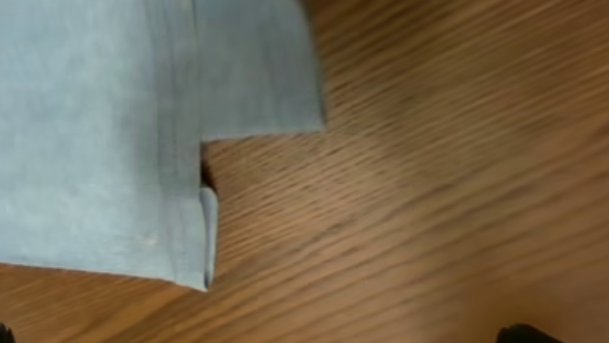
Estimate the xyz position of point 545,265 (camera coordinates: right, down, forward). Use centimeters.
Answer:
(10.0, 3.9, 22.5)

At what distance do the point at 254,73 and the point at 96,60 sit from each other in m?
0.05

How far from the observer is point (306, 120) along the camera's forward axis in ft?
0.60

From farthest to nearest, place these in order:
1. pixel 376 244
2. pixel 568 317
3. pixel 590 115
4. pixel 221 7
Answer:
pixel 568 317 > pixel 376 244 > pixel 590 115 > pixel 221 7

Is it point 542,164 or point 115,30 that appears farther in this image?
point 542,164

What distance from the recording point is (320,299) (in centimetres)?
23.5

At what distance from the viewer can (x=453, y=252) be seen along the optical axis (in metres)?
0.22

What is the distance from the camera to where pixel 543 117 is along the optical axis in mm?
187

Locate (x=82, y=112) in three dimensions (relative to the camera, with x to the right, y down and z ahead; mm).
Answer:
(-81, -22, 179)

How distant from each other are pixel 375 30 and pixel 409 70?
0.02m

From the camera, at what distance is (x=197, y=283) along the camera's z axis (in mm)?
219

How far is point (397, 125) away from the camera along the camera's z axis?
0.19 m

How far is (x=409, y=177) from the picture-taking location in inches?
7.86

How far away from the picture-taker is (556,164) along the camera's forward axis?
198 mm

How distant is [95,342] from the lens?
0.819 ft

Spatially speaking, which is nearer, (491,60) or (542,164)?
(491,60)

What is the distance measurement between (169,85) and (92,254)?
0.09m

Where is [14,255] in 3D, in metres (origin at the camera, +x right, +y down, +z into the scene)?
(-0.129, 0.038, 0.215)

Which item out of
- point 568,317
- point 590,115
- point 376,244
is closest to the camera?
point 590,115

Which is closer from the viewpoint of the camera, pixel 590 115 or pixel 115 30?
pixel 115 30

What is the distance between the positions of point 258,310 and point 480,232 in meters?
0.10

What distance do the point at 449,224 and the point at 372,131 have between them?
0.178ft

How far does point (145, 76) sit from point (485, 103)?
0.12 metres
